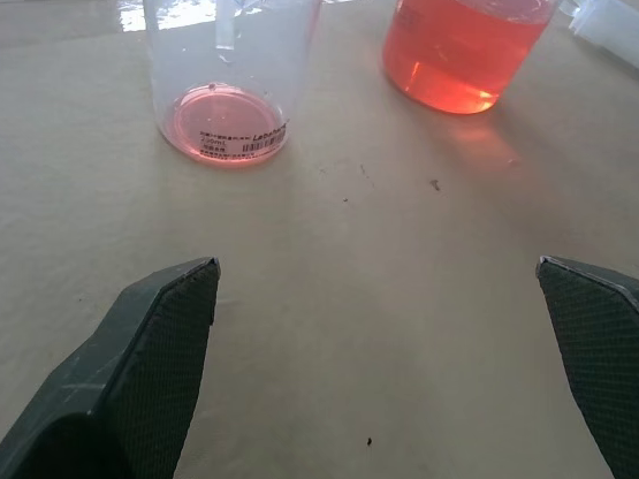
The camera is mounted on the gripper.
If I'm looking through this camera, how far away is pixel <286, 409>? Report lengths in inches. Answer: Around 5.2in.
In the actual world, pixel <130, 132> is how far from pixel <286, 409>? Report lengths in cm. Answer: 13.0cm
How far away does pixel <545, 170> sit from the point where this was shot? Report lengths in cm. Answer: Roughly 25.1cm from the viewpoint.
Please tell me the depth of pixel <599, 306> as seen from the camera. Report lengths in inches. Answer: Maybe 3.0in.
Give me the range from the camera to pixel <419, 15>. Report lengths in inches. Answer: I'd say 9.6in.
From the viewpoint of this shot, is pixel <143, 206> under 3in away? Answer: No
